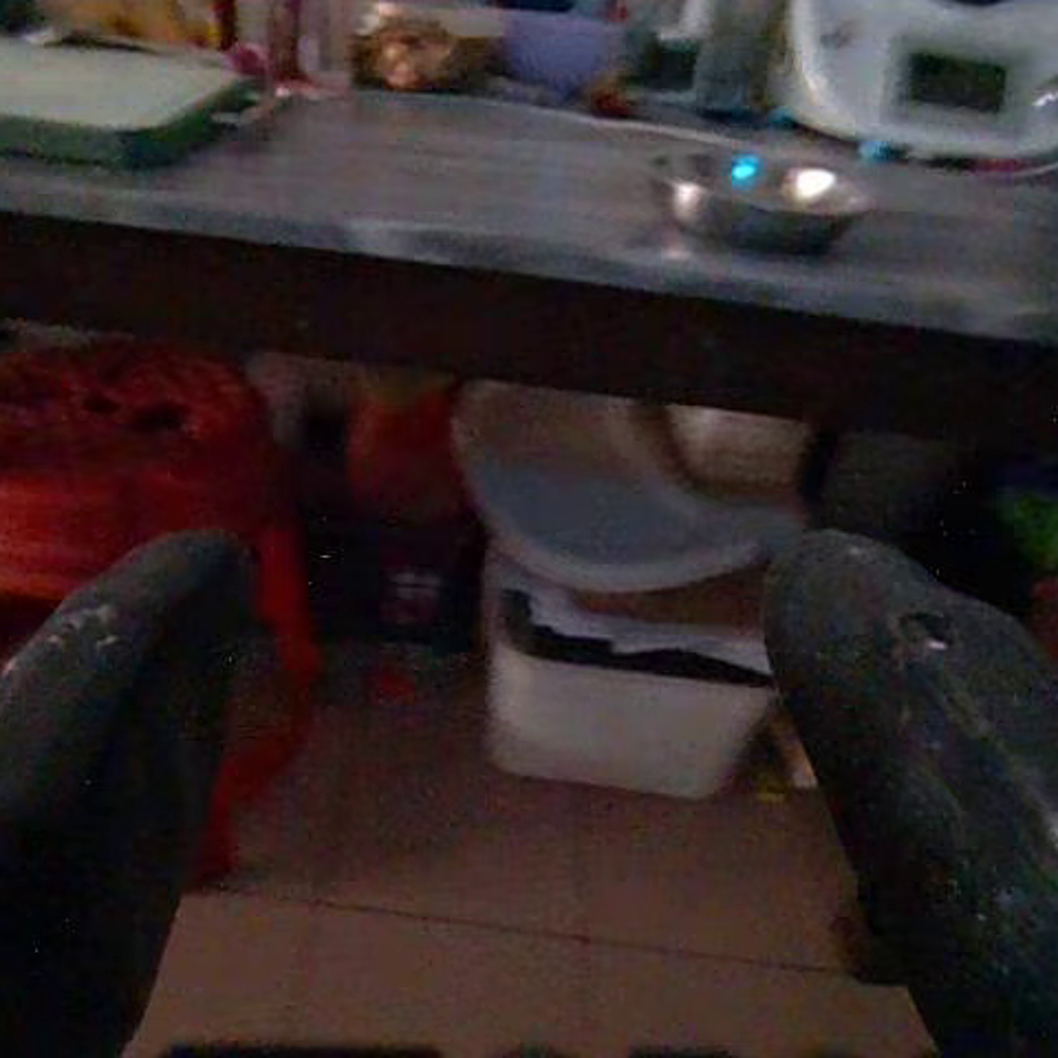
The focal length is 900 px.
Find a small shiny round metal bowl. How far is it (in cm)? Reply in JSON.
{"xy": [805, 210], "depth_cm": 47.2}
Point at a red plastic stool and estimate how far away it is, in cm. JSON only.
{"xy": [60, 457], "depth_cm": 70.1}
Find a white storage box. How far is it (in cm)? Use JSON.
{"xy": [657, 732], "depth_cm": 99.9}
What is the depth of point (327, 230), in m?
0.460
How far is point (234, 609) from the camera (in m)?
0.094
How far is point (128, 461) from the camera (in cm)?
70.6
